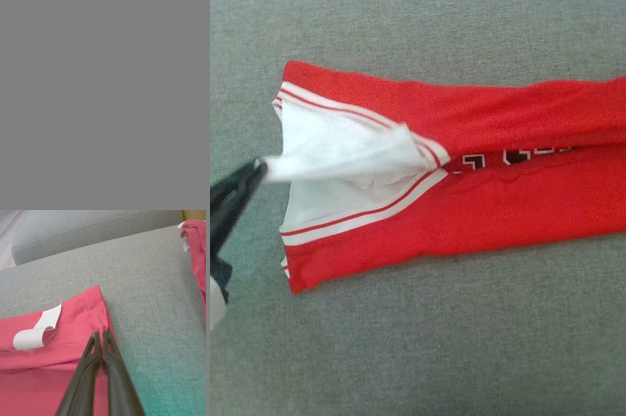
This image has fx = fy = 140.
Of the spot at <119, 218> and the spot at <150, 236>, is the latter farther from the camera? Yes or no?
no
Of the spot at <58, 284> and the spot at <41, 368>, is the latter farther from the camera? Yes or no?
no
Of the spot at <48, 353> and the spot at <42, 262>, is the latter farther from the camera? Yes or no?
yes
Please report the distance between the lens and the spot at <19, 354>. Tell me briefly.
Looking through the camera, the spot at <19, 354> is about 12.5 centimetres away.
